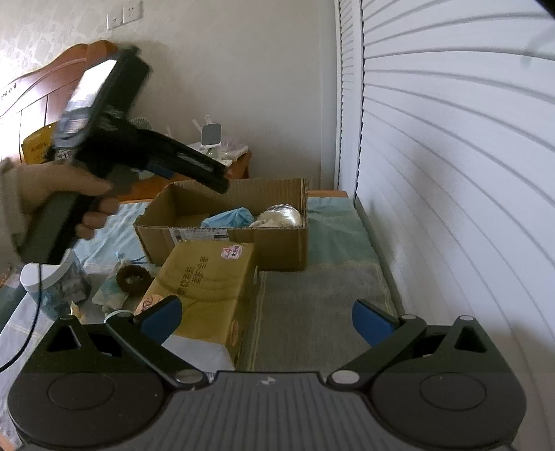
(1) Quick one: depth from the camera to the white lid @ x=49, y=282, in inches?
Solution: 9.1
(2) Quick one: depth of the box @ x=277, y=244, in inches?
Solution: 11.8
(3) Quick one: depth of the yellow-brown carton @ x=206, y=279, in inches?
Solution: 9.4
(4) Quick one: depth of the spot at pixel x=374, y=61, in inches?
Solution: 13.4
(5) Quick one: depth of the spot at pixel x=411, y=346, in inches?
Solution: 2.6
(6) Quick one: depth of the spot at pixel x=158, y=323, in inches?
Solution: 4.0
